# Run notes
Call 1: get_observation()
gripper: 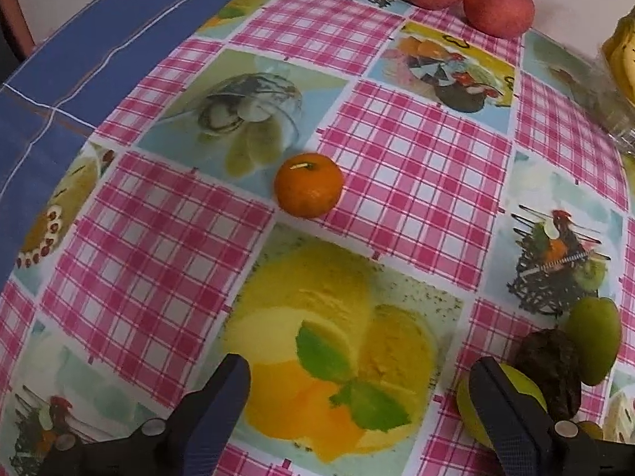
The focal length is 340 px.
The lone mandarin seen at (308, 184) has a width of 3.6 centimetres.
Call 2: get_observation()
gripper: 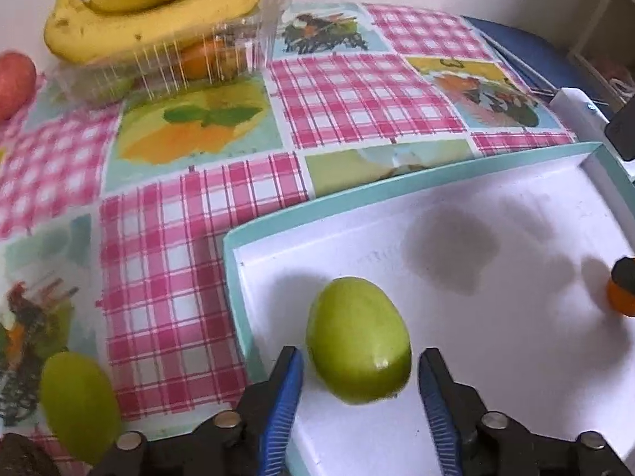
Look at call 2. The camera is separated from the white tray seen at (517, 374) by 15.7 centimetres.
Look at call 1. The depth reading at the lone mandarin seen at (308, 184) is 16.5 centimetres.
